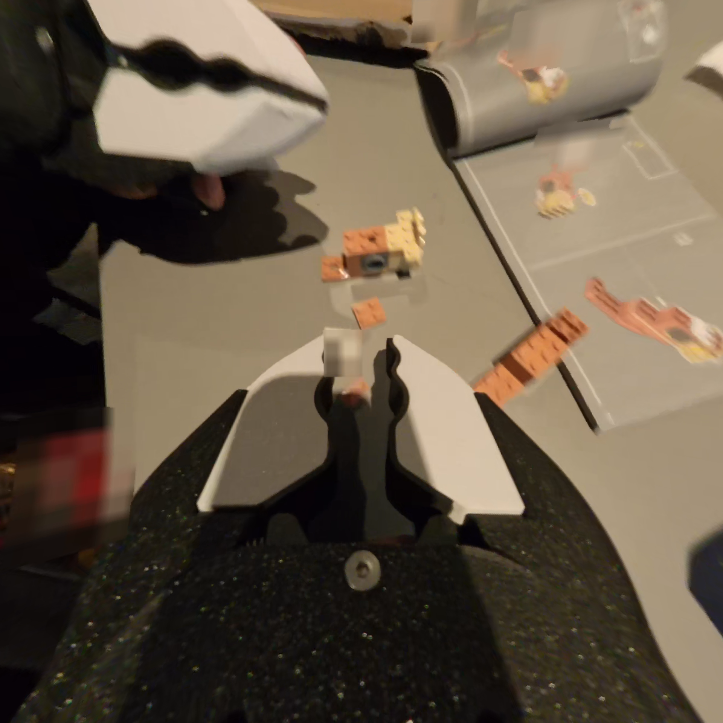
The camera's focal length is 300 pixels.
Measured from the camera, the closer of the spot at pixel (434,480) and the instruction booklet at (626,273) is the spot at pixel (434,480).
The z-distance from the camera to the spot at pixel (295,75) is 107 mm.
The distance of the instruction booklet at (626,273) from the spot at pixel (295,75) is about 190 mm.
